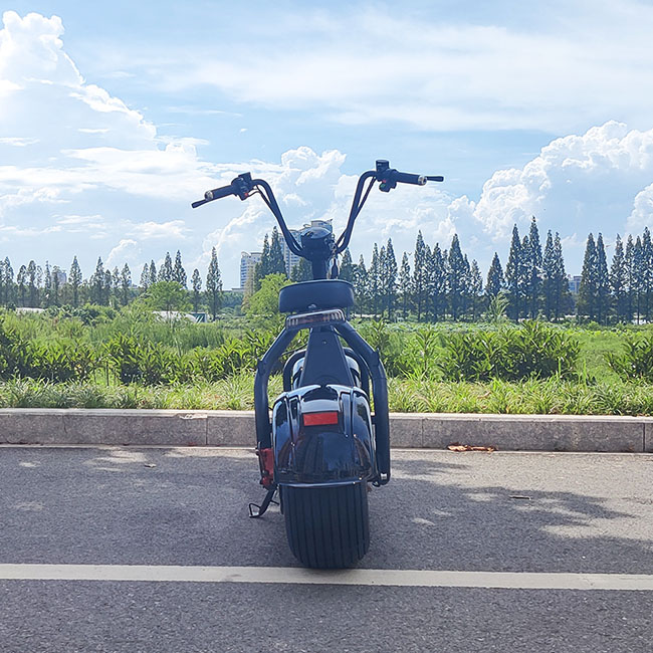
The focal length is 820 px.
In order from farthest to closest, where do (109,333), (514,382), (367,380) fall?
(109,333), (514,382), (367,380)

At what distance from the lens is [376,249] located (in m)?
55.6

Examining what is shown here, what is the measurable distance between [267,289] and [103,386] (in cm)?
554

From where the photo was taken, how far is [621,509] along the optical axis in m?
4.80

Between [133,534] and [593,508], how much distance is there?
264 centimetres

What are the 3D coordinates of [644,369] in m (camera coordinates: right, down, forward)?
(3.68, 0.49, 9.43)

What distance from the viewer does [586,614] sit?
314 centimetres

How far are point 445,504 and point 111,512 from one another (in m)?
1.95

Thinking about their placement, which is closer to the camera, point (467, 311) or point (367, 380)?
point (367, 380)

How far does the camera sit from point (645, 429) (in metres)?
6.65

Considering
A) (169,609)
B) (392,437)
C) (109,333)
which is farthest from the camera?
(109,333)

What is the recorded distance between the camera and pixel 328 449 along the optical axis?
3451 mm

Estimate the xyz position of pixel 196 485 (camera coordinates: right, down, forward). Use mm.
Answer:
(-853, 1044, 5348)

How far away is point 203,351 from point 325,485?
7061mm

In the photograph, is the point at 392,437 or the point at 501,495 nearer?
the point at 501,495

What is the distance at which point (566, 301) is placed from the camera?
193 feet

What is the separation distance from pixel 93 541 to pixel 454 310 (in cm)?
5455

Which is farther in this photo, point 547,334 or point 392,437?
point 547,334

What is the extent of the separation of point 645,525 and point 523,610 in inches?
63.1

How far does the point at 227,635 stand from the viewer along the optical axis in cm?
292

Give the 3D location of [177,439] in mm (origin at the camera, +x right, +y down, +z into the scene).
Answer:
(-1238, 938, 6770)

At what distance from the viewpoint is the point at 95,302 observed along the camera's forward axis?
2288 centimetres

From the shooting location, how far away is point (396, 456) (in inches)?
250
